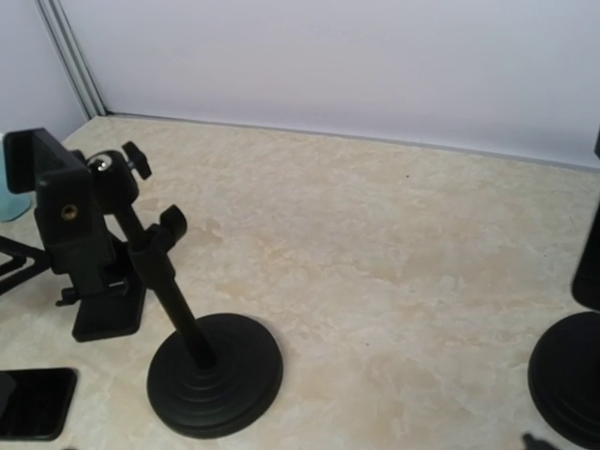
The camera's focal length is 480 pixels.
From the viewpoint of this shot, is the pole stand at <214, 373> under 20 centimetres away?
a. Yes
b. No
b
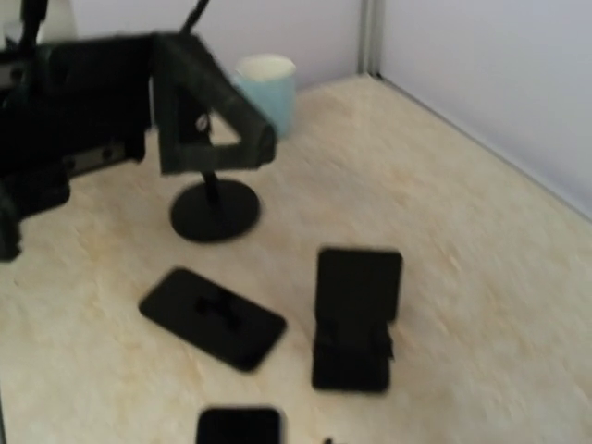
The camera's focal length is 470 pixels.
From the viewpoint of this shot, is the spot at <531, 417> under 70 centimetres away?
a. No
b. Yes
b
